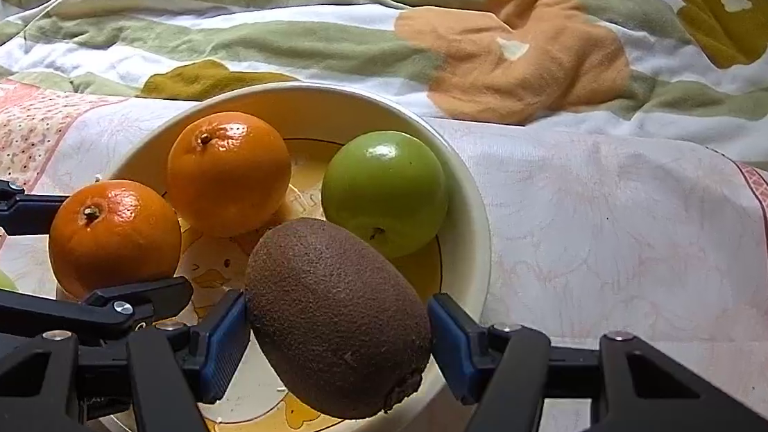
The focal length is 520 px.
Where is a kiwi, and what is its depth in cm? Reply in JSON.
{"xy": [344, 331], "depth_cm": 12.1}
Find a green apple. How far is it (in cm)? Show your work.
Position in the image: (382, 184)
Edge pixels: (334, 155), (441, 223)
Apparent size = √((441 - 334)² + (223 - 155)²) = 127 px
True size ≈ 5.4 cm
Depth = focal length × true size / apparent size = 520 × 5.4 / 127 = 22.1 cm
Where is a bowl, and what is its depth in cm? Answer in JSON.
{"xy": [317, 118], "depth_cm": 28.2}
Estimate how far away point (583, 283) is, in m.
0.221
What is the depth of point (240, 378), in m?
0.215
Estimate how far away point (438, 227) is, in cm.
21.9
